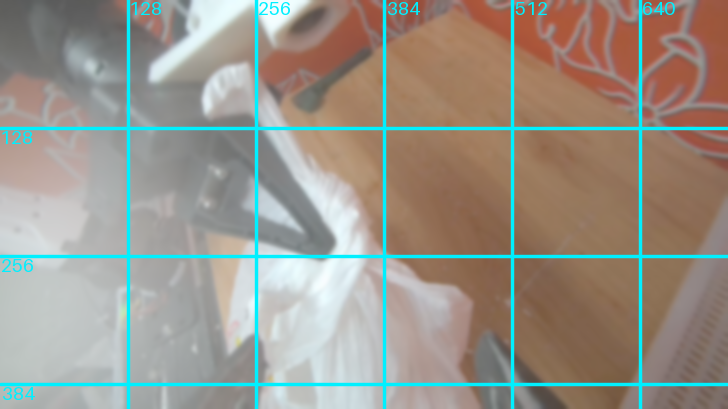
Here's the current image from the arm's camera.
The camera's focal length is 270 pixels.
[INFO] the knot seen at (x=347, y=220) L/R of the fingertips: left
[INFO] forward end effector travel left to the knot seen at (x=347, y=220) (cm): 5.7
